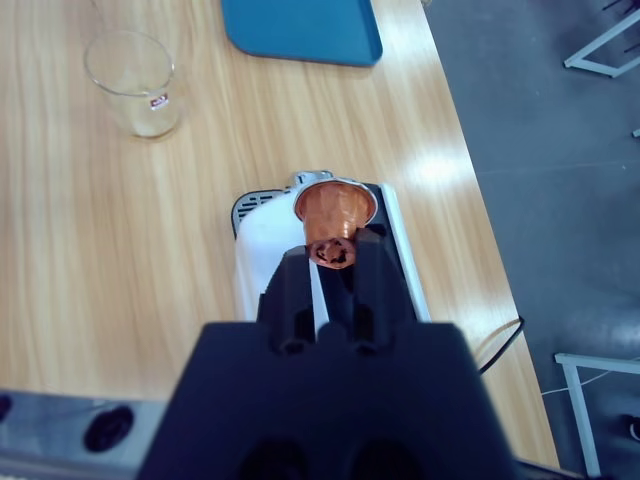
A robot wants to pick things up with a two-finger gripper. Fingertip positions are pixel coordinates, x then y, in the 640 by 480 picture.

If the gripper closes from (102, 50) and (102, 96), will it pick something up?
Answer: No

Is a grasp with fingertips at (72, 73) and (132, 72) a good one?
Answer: Yes

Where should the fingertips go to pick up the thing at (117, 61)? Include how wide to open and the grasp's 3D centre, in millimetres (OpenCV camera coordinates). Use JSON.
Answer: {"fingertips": [[93, 105], [179, 97]], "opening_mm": 77, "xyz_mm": [-186, -150, 287]}

